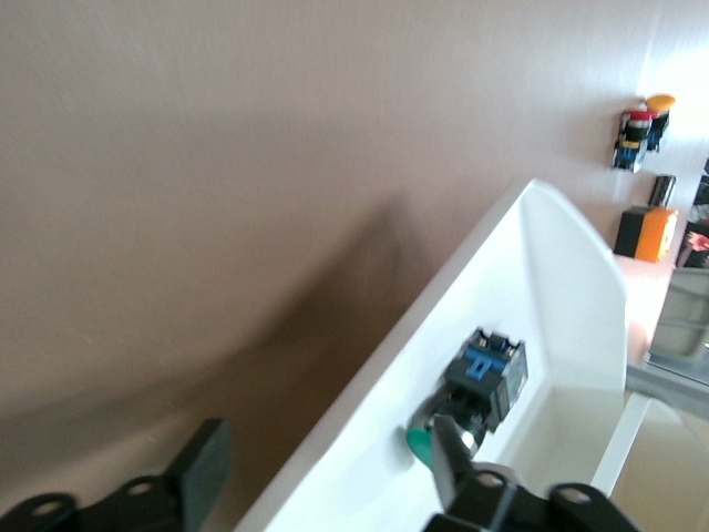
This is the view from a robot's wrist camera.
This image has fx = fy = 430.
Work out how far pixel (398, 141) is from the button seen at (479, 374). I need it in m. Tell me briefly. My estimate is 0.15 metres.
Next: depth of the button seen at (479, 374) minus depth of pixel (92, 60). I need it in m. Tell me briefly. That's about 0.07 metres.
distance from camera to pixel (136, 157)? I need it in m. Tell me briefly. 0.17 metres.
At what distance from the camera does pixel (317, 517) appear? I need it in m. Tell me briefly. Around 0.19 metres.
